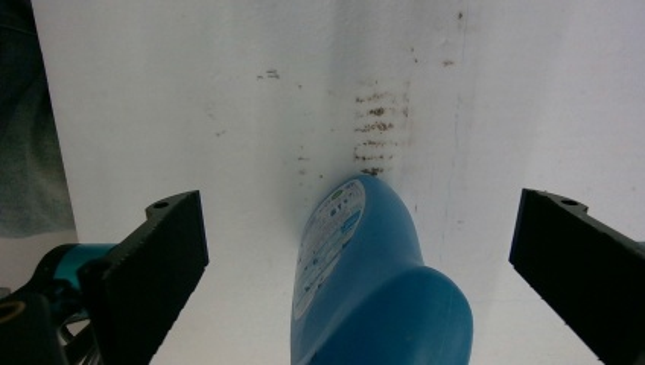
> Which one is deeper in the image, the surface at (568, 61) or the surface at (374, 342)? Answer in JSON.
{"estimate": "surface at (568, 61)"}
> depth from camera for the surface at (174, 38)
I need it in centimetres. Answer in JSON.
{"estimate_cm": 23.0}
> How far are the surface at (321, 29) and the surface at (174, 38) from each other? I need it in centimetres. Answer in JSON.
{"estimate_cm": 10.3}
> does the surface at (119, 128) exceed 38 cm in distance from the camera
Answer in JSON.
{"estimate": false}
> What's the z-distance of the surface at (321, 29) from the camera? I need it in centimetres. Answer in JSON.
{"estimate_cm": 22.9}
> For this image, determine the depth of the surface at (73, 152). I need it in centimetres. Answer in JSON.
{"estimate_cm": 25.1}
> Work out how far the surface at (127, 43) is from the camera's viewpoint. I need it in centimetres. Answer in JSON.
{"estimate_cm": 23.1}
